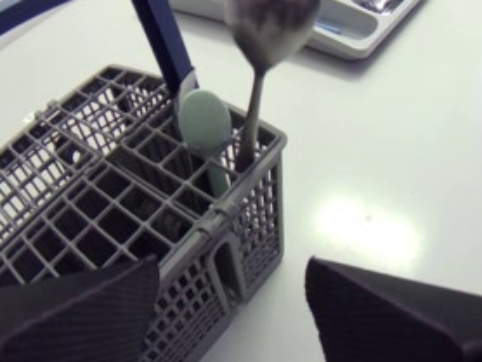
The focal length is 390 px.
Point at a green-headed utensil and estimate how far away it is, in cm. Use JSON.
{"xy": [205, 122], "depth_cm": 17.5}
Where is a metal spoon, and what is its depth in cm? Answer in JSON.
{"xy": [269, 2], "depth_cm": 9.5}
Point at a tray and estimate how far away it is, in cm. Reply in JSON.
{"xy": [377, 16], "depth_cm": 43.2}
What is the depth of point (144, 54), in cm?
49.7
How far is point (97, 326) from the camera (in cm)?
6.6
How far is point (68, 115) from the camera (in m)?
0.229
